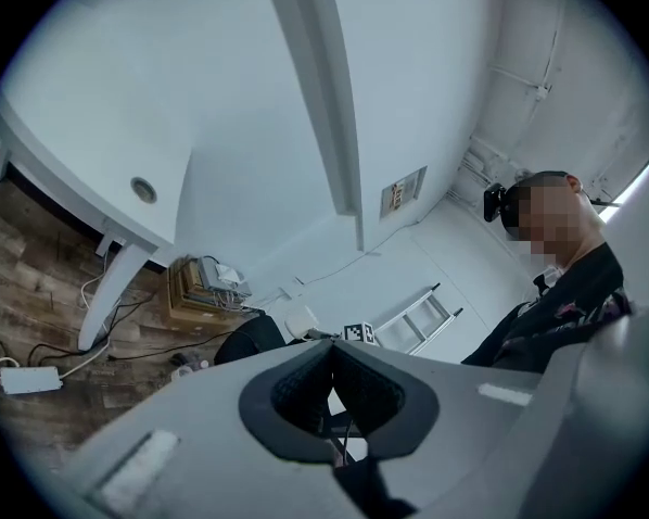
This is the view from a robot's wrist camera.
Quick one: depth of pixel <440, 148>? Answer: 41.9 inches.
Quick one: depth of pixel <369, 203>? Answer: 46.4 inches.
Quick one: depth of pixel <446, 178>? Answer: 60.4 inches.
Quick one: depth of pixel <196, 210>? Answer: 27.9 inches.
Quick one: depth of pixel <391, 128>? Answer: 29.0 inches.
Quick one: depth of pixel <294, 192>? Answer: 37.8 inches.
